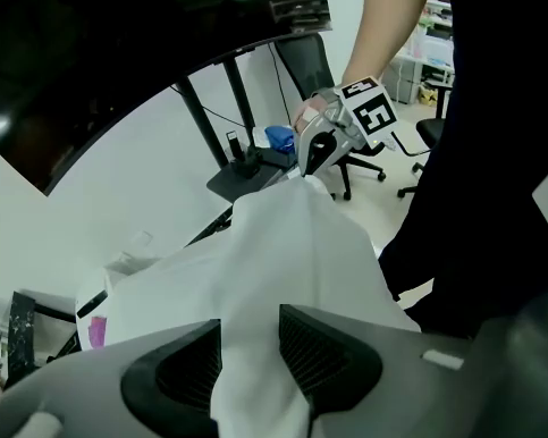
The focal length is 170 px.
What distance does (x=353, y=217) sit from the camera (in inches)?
45.03

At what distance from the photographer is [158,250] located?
3.077 ft

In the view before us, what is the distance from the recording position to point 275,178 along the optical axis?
0.610 metres

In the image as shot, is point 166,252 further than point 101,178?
Yes

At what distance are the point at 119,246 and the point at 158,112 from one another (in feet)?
2.466

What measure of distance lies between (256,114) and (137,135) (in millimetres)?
702

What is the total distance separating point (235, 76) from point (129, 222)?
0.870m

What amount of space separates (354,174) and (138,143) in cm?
148.0

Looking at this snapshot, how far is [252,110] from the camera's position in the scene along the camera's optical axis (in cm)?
95.1

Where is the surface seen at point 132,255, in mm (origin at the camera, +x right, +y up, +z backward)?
(-850, -222, -813)

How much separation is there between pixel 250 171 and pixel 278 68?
0.851 m

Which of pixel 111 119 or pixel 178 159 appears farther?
pixel 178 159

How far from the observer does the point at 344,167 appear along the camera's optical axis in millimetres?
1233

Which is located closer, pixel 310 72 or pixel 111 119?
pixel 111 119

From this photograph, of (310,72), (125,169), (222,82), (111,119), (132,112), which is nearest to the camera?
(111,119)

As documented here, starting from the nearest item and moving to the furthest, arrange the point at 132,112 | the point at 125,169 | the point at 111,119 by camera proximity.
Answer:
1. the point at 111,119
2. the point at 132,112
3. the point at 125,169

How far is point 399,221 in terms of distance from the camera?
107.8 cm

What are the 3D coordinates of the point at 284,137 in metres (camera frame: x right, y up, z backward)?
(0.045, 0.316, -0.640)

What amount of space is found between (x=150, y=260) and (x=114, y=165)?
64.5 centimetres

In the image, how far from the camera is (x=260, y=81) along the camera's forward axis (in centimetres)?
87.6

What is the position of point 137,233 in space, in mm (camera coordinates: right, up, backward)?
(-769, -77, -790)

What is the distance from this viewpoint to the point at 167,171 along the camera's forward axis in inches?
30.42

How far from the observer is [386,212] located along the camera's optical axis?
1.132 meters
